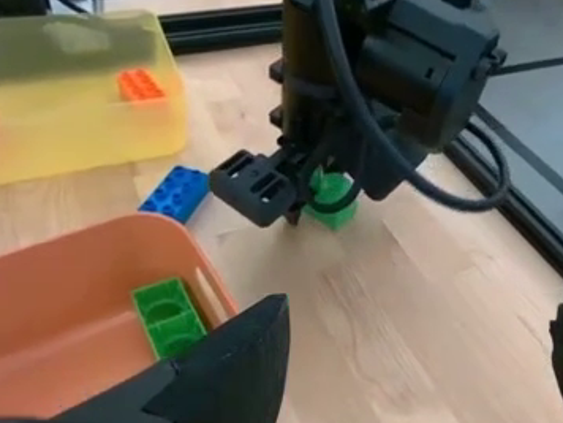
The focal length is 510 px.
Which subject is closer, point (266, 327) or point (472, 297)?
point (266, 327)

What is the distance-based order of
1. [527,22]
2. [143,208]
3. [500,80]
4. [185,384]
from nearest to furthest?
[185,384], [143,208], [500,80], [527,22]

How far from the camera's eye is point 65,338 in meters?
0.36

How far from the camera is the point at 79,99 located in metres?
0.57

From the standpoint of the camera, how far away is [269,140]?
1.750 feet

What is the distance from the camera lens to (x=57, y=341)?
1.163 feet

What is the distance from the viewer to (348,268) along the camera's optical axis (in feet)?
1.35

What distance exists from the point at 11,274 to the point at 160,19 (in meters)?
0.44

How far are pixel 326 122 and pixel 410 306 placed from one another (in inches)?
6.05

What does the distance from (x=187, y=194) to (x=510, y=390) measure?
293 millimetres

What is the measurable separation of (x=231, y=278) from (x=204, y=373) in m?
0.34

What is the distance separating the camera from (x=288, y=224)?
44.7cm

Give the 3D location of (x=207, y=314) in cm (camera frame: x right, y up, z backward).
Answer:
(-4.4, -6.4, -32.6)

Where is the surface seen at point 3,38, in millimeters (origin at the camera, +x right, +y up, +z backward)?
(-266, 167, -551)

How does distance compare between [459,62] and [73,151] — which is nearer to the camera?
[459,62]

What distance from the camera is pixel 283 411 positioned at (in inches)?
12.88

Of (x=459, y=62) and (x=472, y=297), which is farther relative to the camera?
(x=472, y=297)

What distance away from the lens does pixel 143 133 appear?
47.8cm

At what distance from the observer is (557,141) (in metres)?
1.98

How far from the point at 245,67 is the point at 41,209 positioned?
0.962 feet

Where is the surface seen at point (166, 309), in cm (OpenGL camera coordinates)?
(-7.1, -6.2, -33.9)

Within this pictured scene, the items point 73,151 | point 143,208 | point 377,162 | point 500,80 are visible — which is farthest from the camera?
point 500,80

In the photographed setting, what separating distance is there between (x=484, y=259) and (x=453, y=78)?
0.676 ft
